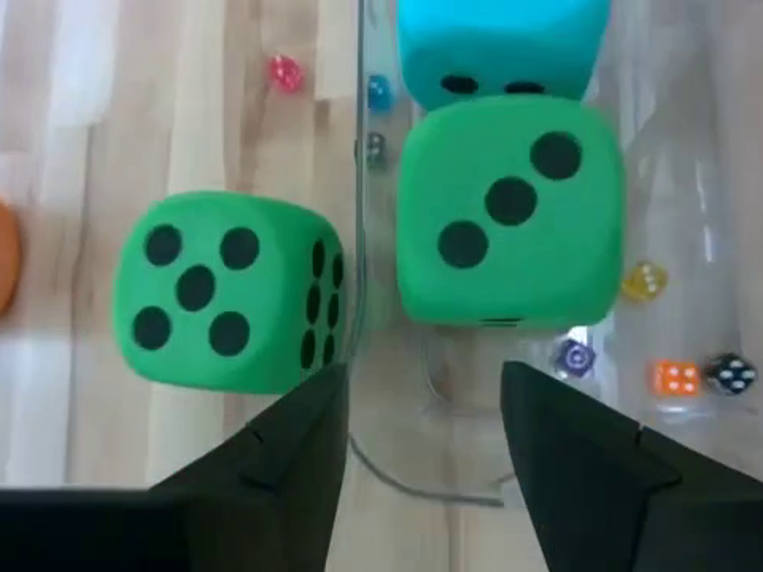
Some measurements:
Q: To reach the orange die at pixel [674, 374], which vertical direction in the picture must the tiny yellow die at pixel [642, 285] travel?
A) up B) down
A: B
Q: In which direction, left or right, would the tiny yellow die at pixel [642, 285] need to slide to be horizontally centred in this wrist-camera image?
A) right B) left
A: B
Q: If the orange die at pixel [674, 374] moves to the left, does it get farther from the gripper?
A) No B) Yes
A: A
